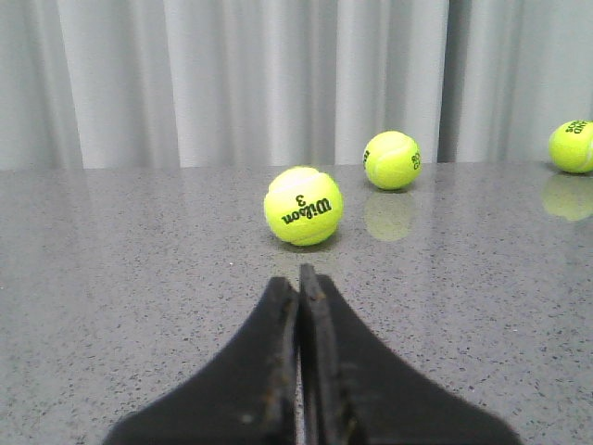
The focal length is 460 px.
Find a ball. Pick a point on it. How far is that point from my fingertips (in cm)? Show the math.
Where the fingertips would meet: pixel (295, 333), depth ≈ 11.6 cm
Ball: pixel (303, 203), depth ≈ 35.8 cm
Forward = object depth - fingertip depth = 35.8 - 11.6 = 24.2 cm
Right of the fingertips ≈ 0.5 cm
Down from the fingertips ≈ -3.3 cm
Straight-line distance = √(forward² + right² + down²) = √(24.2² + 0.5² + (-3.3)²) = 24.4 cm
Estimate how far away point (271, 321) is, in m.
0.088
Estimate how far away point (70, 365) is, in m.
0.252
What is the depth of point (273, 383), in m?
0.066
